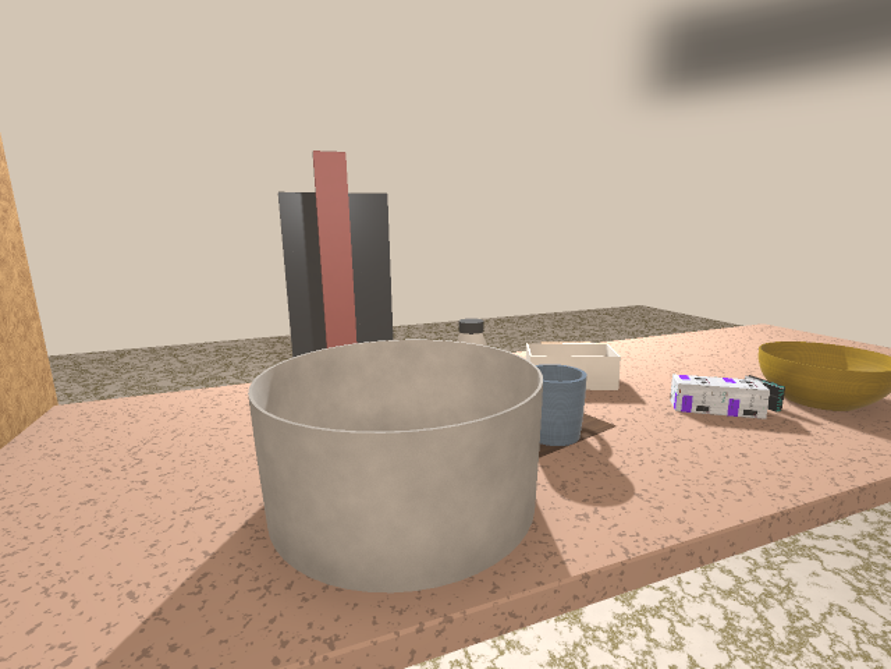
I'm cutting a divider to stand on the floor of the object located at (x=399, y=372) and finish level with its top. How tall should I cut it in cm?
11

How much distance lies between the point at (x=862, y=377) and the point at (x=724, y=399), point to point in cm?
16

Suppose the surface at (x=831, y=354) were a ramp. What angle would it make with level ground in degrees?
81

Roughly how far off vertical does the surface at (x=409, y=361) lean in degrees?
1

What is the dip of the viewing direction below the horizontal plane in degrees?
13

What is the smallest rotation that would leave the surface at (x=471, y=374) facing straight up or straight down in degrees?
89

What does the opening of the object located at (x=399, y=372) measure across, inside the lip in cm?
24

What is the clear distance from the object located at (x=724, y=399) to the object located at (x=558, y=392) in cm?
13

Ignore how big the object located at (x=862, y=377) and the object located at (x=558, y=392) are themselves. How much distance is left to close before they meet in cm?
28

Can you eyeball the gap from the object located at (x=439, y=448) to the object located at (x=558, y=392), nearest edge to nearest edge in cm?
5

